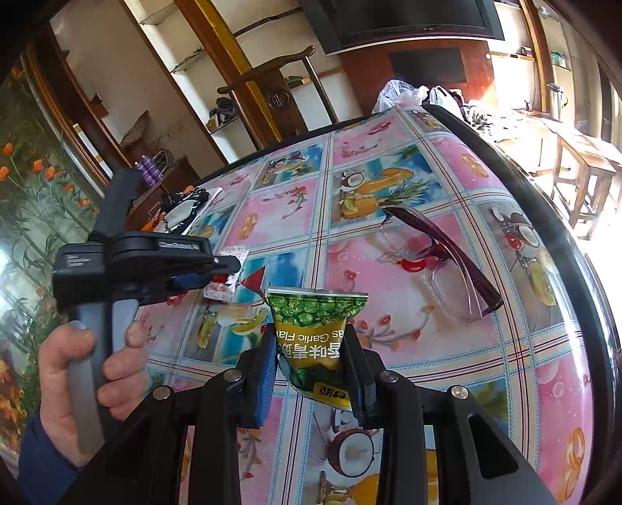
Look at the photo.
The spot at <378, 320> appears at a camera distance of 16.5 centimeters.
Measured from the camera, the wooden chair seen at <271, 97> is 83.1 centimeters away.
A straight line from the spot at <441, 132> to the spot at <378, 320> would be 28.8 centimeters long.
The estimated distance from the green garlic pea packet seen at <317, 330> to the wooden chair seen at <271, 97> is 106.8 centimeters.
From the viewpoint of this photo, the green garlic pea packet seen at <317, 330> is 10.6 centimeters away.
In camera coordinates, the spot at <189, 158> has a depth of 150.9 centimeters.
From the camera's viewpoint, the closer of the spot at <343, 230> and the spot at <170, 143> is the spot at <343, 230>.
